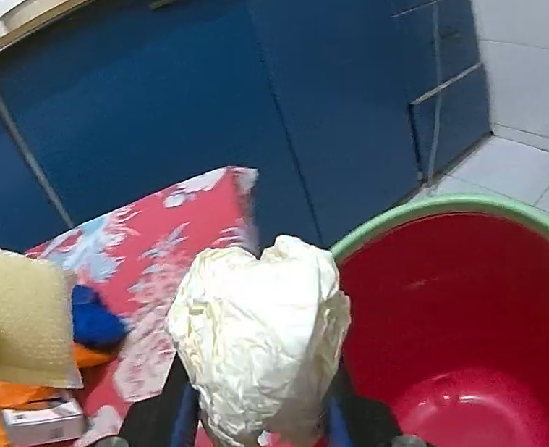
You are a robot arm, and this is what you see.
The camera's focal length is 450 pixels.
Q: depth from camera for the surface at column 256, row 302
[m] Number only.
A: 0.093
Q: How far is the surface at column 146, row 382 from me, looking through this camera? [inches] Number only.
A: 10.5
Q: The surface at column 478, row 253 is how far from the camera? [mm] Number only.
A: 341
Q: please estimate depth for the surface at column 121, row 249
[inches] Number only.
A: 16.4
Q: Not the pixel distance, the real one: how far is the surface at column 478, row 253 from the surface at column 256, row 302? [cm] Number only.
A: 30.2
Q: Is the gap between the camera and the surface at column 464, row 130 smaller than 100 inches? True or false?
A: true
